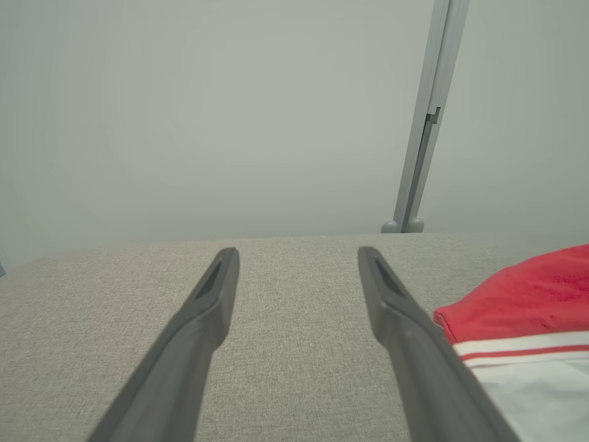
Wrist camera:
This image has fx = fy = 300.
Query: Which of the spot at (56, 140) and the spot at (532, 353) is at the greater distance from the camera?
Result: The spot at (56, 140) is the farther one.
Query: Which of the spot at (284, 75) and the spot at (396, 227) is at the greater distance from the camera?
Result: The spot at (396, 227) is the farther one.
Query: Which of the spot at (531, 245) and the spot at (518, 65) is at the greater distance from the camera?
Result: The spot at (518, 65) is the farther one.
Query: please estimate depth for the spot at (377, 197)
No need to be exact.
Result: Approximately 71 centimeters.
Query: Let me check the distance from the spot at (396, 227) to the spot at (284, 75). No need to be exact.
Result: Straight line: 43 centimeters.
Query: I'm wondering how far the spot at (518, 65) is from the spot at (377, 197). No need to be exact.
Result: Best guess: 39 centimeters.
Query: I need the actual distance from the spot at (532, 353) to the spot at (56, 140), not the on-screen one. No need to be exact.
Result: Just about 78 centimeters.
